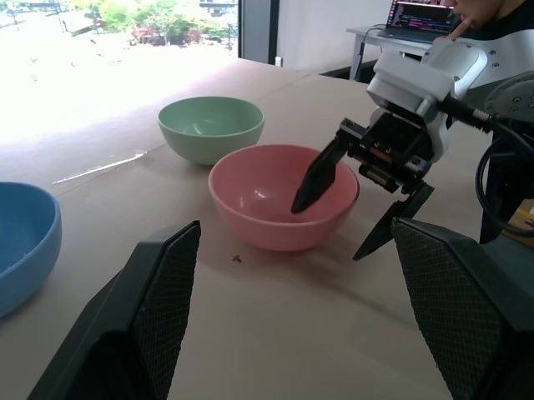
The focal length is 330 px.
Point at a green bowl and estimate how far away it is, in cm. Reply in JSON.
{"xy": [204, 128], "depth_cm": 46.1}
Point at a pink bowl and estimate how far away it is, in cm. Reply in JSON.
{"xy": [254, 182], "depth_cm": 34.4}
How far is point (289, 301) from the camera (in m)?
0.25
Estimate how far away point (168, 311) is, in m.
0.07
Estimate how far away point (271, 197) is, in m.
0.34
